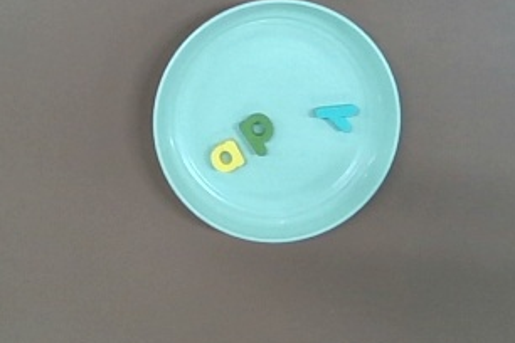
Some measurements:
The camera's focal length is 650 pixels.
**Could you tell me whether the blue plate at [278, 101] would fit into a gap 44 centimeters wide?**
Yep

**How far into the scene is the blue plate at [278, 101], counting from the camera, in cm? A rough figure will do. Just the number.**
54

